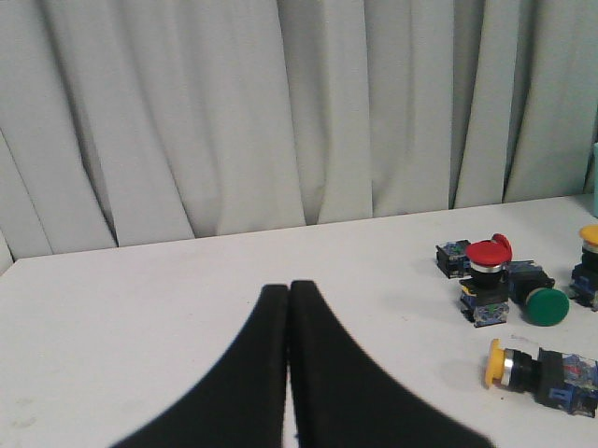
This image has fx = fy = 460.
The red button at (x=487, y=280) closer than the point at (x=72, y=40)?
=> Yes.
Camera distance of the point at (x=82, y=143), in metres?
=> Estimated at 0.603 metres.
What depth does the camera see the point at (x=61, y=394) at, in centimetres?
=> Around 40.6 centimetres.
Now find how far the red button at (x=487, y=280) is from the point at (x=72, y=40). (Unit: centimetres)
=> Best guess: 51.7 centimetres.
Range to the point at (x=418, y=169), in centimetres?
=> Maybe 65.8 centimetres.
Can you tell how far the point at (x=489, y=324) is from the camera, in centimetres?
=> It's 44.0 centimetres away.
